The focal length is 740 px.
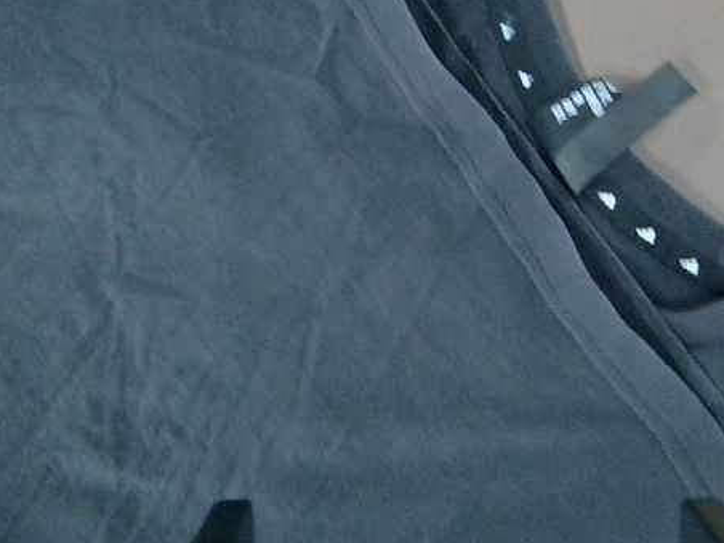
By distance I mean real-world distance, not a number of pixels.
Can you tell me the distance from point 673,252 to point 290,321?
0.495 feet

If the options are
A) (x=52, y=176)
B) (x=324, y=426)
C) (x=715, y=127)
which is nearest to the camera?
(x=715, y=127)

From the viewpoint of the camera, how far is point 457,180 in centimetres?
28.9

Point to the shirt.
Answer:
[213,265]

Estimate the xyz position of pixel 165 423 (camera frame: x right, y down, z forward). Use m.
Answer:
(-0.082, 0.064, 0.320)

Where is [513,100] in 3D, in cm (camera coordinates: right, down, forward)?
(5.8, -6.6, 27.8)

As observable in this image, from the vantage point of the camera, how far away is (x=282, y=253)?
12.30 inches

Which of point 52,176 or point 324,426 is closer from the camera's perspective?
point 324,426

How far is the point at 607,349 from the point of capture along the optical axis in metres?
0.260

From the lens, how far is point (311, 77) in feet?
1.008

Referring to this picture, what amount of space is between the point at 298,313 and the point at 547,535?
12.8cm

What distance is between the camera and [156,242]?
1.084ft

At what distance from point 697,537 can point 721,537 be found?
1.1 cm

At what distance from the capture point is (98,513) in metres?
0.328

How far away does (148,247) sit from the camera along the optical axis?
0.331 metres

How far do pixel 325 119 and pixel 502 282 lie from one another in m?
0.099

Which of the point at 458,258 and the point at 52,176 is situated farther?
the point at 52,176

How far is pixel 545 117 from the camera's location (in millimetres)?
265
